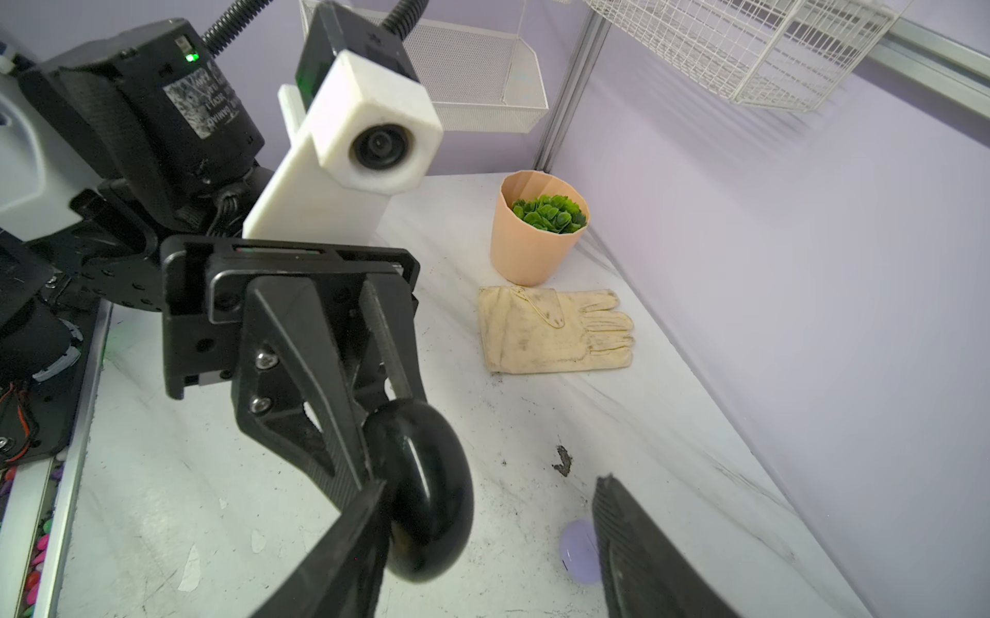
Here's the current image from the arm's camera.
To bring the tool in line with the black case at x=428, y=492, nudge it left.
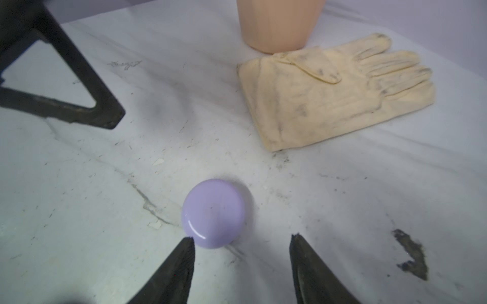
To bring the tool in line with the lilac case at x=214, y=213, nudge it left.
